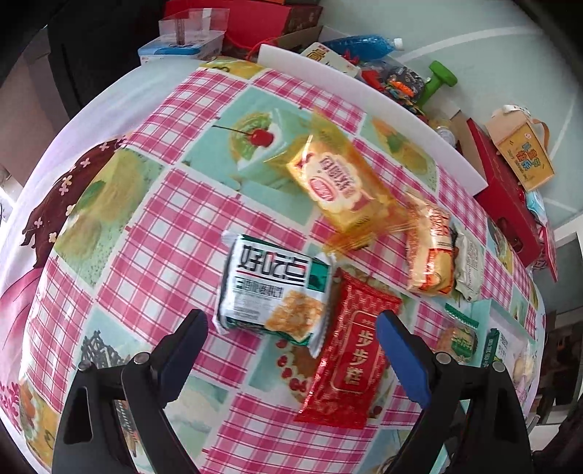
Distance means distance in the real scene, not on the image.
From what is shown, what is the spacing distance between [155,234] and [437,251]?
0.22 m

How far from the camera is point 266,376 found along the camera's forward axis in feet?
0.43

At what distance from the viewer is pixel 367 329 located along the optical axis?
0.489ft

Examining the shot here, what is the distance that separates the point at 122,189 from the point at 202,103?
0.361ft

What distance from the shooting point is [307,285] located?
0.13m

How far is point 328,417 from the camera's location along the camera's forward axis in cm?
12.7

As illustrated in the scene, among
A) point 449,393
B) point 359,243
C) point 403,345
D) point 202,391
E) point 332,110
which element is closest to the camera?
point 449,393

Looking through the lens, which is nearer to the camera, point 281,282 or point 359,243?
point 281,282

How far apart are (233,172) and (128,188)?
0.297 feet

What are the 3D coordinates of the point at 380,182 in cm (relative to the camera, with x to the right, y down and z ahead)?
(6.0, -4.6, 13.6)

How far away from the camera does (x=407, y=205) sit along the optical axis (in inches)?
7.27

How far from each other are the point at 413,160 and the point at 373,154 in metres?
0.06

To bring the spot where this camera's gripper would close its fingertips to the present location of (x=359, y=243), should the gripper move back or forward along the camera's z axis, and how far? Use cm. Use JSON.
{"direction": "forward", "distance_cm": 2.8}

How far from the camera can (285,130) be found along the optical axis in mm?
185

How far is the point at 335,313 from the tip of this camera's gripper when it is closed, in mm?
42

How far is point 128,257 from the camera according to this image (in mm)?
131

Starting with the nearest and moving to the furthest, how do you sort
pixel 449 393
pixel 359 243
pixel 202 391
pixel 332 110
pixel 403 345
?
pixel 449 393 → pixel 403 345 → pixel 202 391 → pixel 359 243 → pixel 332 110

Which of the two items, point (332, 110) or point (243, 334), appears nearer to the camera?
point (243, 334)

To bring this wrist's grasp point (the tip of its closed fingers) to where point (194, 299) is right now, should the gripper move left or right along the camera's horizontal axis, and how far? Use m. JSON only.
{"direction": "left", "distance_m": 0.063}

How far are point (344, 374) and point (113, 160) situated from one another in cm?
25.9

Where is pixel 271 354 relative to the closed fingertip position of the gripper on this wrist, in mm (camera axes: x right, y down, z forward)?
(-12, 35, 7)

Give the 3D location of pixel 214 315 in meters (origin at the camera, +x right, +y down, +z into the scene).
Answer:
(-0.046, 0.039, 0.125)

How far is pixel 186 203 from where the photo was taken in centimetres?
15.3

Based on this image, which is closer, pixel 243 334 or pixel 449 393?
pixel 449 393

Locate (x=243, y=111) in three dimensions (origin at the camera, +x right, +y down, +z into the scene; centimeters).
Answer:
(-4.4, -13.2, 17.8)

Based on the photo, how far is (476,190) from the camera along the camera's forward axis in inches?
10.38

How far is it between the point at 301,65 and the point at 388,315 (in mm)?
307
